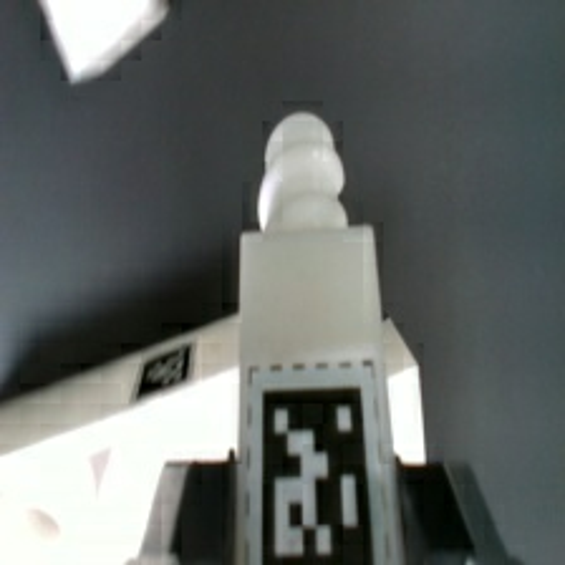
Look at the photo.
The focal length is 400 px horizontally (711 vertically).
- How far off is the spot at pixel (198, 66) from the spot at pixel (402, 195)?
(A) 14.2 centimeters (B) 9.6 centimeters
- (B)
- Say the depth of the spot at pixel (198, 66).
(A) 16.2 centimeters (B) 9.3 centimeters (C) 28.2 centimeters
- (A)
- How far does the spot at pixel (127, 462) lie from the point of view of this shot?
(A) 18.5 centimeters (B) 29.0 centimeters
- (A)
- What distance separates the spot at pixel (331, 71) from the camera?
(A) 31.0 centimeters (B) 9.3 centimeters (C) 5.1 centimeters (D) 16.9 centimeters
- (D)
- how far is it the spot at pixel (331, 71) to the spot at pixel (21, 278)
(A) 13.9 centimeters (B) 8.8 centimeters (C) 22.1 centimeters (D) 35.0 centimeters
- (A)
